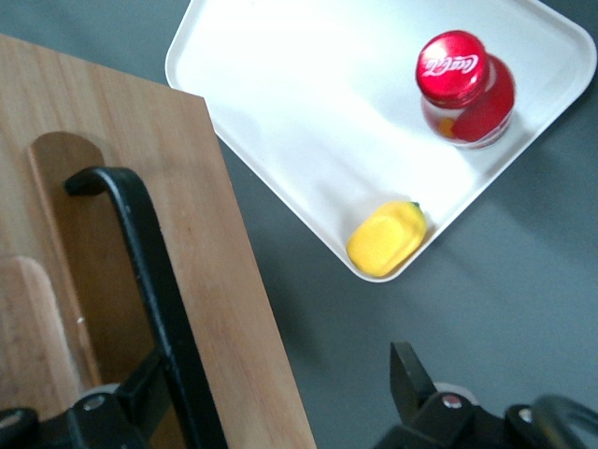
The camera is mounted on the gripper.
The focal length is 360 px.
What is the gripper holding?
Nothing that can be seen
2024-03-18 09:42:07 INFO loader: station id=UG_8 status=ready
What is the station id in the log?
UG_8
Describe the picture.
A white tray holding a red-lidded Coca-Cola container and a yellow object sits on a grey surface, beside a light wooden piece and black gripper parts.
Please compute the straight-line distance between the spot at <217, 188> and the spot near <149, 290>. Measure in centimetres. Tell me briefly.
Around 10.8 cm.
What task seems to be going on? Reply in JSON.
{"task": "unclear; possibly picking up or placing items on a tray"}
